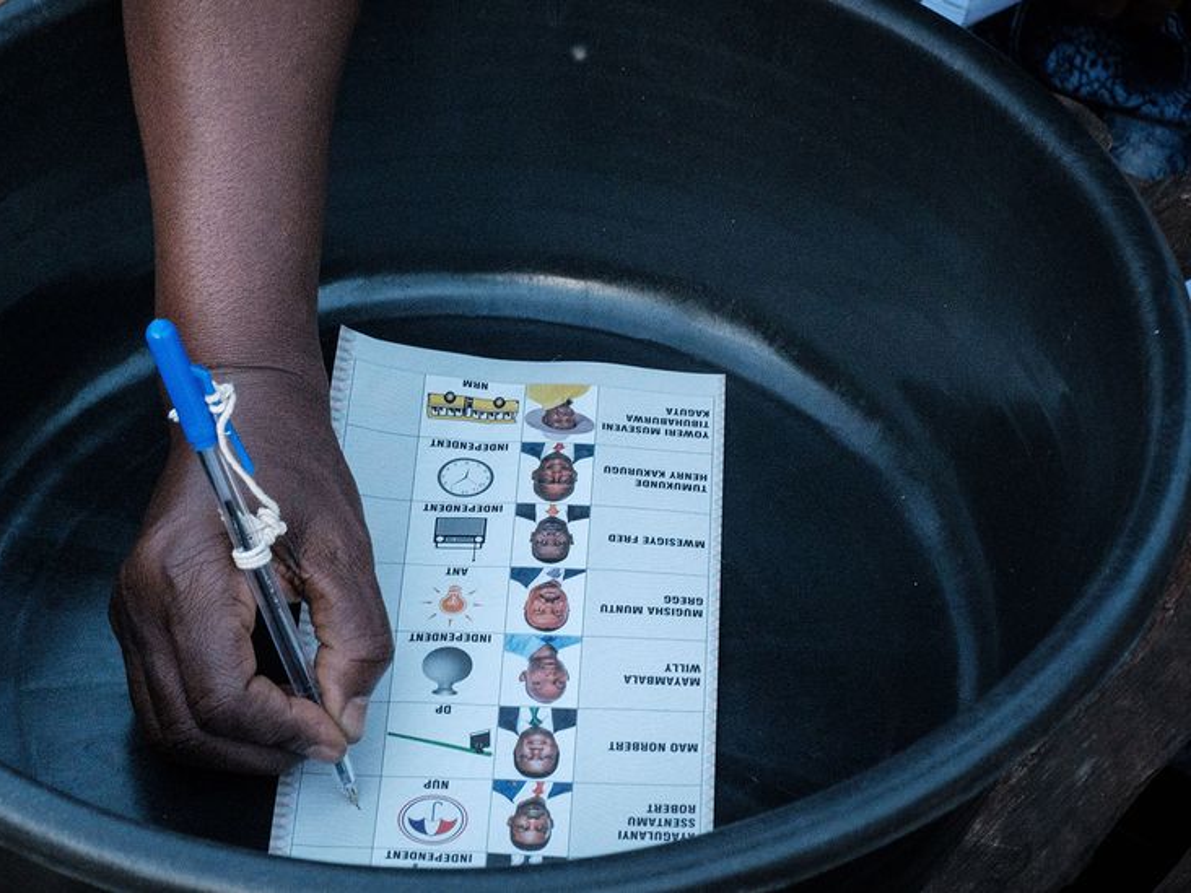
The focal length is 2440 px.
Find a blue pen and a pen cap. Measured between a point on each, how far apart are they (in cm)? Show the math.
Blue pen: at (233, 505), depth ≈ 70.0 cm
Pen cap: at (181, 383), depth ≈ 67.1 cm
Gap in the image plane ≈ 3.7 cm
Depth gap = 70.0 - 67.1 = 2.9 cm
Distance = sqrt(gap in the image plane^2 + depth gap^2) = sqrt(3.7^2 + 2.9^2) = 4.7 cm
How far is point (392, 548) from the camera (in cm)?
84.7
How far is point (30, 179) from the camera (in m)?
0.853
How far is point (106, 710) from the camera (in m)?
0.806
